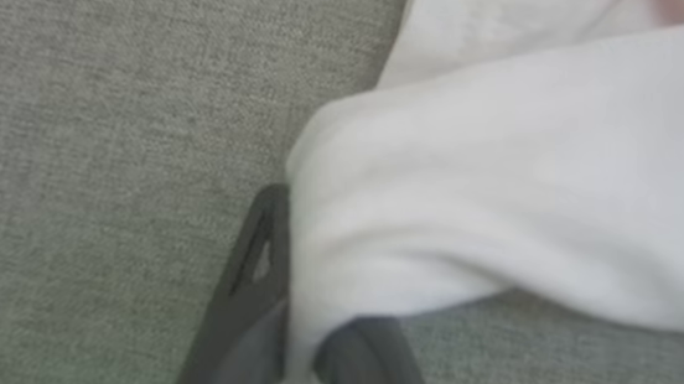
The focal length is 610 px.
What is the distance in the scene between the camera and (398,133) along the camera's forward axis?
10.6cm

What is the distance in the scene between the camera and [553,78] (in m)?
0.114

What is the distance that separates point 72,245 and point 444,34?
8.7cm

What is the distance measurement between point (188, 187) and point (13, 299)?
0.039m

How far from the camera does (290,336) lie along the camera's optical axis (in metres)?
0.078

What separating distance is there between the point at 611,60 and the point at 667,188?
2.6 centimetres

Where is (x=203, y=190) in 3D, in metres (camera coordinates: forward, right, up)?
(0.118, -0.027, 0.001)

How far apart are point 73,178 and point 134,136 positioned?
0.014 metres

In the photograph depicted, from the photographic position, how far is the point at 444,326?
0.124m

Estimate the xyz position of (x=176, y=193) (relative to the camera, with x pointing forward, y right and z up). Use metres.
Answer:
(0.117, -0.033, 0.000)

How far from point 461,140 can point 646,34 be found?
4.7 cm

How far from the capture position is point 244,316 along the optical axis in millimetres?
75

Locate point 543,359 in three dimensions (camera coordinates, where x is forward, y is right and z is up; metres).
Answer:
(0.126, 0.040, -0.033)

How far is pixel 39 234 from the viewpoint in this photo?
110 mm

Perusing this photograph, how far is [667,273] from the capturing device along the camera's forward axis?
11.3 centimetres

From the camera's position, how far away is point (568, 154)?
0.367 ft

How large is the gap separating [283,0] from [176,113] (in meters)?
0.035

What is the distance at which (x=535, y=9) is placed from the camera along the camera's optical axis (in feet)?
0.436
